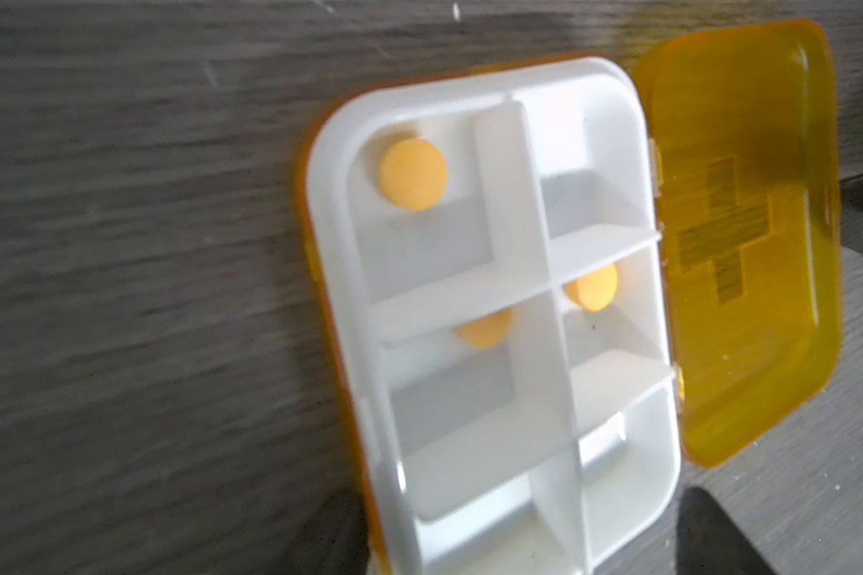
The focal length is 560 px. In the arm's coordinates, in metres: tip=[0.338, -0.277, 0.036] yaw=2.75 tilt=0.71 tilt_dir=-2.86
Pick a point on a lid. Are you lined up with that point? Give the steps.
Lid: at (737, 90)
Going straight down, the gripper lands at: (485, 506)
Error right in the image ≈ 0.069 m
Error up in the image ≈ 0.074 m
Image right, in the arm's axes = (cos(yaw), sin(yaw)) = (cos(2.75), sin(2.75)) = (-0.924, 0.382)
Image up, in the arm's axes = (-sin(yaw), cos(yaw)) = (-0.382, -0.924)
Move = error right × image right + error up × image up = 0.069 × (-0.924, 0.382) + 0.074 × (-0.382, -0.924) = (-0.092, -0.042) m
Goal = tip + move = (0.338, -0.277) + (-0.092, -0.042) = (0.246, -0.319) m
Distance to move = √((-0.092)² + (-0.042)²) = 0.101 m
Lined up (within 0.02 m)? 0.101 ≥ 0.02, so no
